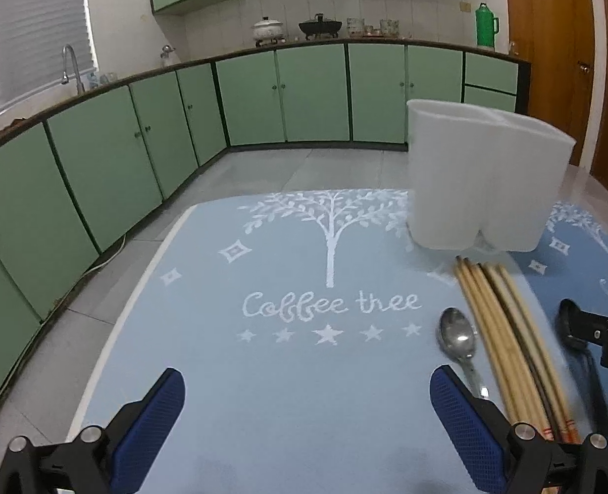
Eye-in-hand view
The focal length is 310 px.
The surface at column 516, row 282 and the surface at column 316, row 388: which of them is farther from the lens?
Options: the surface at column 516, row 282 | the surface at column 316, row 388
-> the surface at column 516, row 282
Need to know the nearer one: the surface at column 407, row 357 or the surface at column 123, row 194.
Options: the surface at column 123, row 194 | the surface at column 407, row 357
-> the surface at column 407, row 357
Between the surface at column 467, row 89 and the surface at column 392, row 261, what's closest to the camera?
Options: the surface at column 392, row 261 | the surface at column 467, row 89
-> the surface at column 392, row 261
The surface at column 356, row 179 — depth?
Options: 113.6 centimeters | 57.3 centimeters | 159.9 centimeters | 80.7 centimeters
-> 159.9 centimeters
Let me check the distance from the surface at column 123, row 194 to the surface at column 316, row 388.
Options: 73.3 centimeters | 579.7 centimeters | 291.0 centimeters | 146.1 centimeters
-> 146.1 centimeters
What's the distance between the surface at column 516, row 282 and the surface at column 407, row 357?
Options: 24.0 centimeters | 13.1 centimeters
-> 13.1 centimeters
